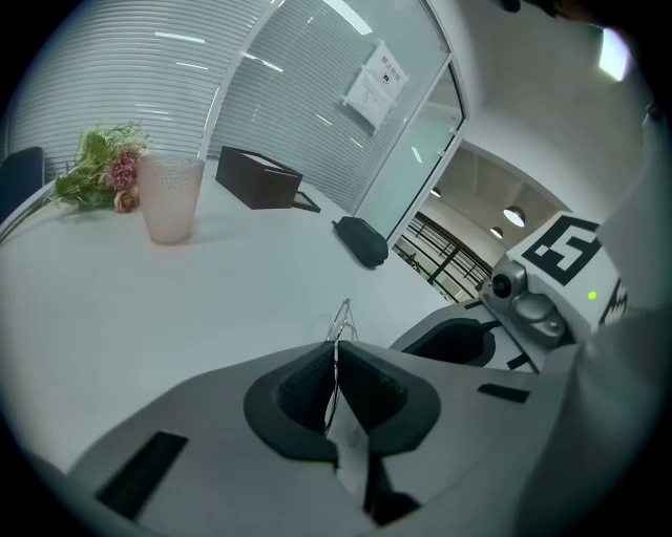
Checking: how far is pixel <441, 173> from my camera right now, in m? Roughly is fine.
1.63 m

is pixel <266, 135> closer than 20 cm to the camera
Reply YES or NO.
NO

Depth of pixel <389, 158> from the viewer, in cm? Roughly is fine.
107 cm

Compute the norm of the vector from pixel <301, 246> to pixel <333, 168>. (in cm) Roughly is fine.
84 cm

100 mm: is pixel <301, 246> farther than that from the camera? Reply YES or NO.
YES

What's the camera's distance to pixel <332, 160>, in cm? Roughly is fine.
85 cm

